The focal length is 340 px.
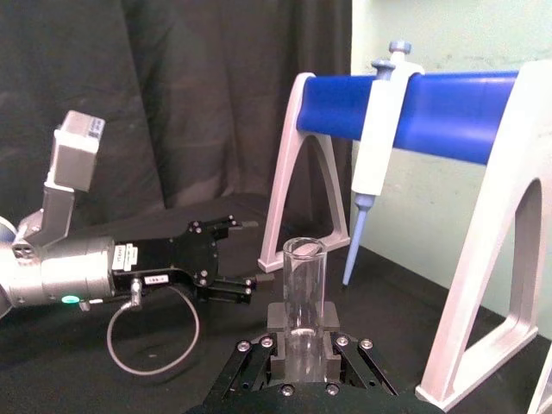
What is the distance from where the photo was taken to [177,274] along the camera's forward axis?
0.32m

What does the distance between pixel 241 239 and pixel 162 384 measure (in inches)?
12.09

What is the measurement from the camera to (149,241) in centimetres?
34.1

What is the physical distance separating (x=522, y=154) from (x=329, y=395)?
0.22 meters

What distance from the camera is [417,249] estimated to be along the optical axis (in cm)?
83.6

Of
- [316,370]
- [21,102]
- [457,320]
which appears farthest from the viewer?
[21,102]

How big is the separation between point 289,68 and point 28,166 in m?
0.56

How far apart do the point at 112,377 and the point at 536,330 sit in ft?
1.46

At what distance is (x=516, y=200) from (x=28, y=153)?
0.71 metres

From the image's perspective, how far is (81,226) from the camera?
69.0cm

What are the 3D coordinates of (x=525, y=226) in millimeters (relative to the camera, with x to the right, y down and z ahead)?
(221, 17, 297)

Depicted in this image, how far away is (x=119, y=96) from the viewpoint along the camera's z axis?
0.64 metres

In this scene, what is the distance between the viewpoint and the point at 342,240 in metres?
0.60

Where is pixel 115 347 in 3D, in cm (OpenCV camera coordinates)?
(-18.0, 15.7, 37.9)

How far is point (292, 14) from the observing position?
739 millimetres

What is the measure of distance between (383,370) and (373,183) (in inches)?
8.67

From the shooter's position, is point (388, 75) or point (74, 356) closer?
point (388, 75)

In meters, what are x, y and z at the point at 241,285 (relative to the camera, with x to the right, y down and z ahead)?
(-0.032, 0.076, 0.329)

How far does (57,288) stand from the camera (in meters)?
0.29

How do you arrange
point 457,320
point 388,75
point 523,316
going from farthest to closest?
point 523,316 → point 388,75 → point 457,320

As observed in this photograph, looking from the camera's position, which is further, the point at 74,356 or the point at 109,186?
the point at 109,186

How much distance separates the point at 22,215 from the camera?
2.047 feet

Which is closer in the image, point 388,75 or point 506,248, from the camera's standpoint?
point 388,75
